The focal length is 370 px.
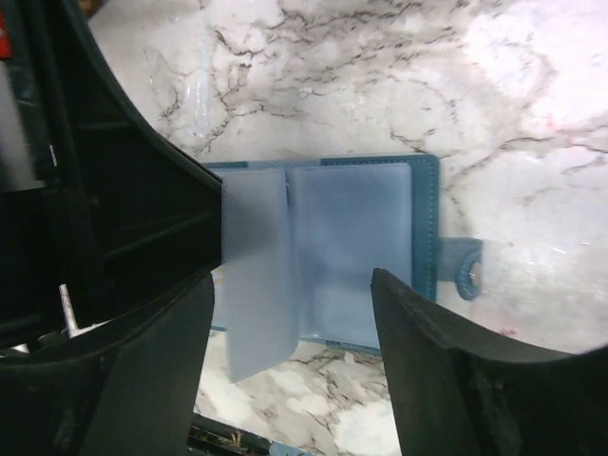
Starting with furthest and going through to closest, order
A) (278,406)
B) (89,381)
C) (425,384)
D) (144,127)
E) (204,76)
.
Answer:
(278,406) > (204,76) > (144,127) > (425,384) > (89,381)

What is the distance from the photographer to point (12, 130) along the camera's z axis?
3.23 inches

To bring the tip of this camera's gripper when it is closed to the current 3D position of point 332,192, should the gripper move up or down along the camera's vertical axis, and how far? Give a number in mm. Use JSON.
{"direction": "up", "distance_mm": 39}

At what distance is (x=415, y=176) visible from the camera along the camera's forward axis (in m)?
0.174

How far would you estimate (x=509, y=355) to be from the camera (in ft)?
0.211

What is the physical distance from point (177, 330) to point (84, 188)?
0.047 m

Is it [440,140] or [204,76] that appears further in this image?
[204,76]

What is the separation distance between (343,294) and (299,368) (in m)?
0.062

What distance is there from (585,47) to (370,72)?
0.286 ft

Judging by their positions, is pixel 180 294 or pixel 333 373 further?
pixel 333 373

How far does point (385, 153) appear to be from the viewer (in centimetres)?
18.4

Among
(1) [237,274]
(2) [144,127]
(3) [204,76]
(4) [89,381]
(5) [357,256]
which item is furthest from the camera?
(3) [204,76]

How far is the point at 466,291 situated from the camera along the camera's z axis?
18.2 cm

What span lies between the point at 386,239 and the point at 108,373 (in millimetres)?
137

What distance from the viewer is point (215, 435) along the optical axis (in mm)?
270

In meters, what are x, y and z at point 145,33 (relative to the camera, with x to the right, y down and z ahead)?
(-0.094, -0.115, 0.217)

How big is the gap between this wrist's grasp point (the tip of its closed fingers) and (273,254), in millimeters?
19

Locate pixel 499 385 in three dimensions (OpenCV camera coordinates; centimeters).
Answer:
(2.7, 2.2, 5.2)

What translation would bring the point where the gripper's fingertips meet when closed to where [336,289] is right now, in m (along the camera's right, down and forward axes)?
(0.022, 0.011, 0.046)

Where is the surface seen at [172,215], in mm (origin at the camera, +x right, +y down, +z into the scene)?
(-48, -5, 134)

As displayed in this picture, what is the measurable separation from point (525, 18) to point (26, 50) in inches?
6.97

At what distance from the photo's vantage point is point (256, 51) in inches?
7.74

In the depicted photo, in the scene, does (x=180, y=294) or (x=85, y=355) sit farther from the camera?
(x=180, y=294)

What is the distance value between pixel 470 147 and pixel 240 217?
0.357 ft

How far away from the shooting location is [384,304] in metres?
0.124

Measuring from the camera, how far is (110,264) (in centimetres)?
12.2

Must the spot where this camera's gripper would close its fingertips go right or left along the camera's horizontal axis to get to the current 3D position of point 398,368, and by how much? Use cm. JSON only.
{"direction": "right", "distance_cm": 3.3}
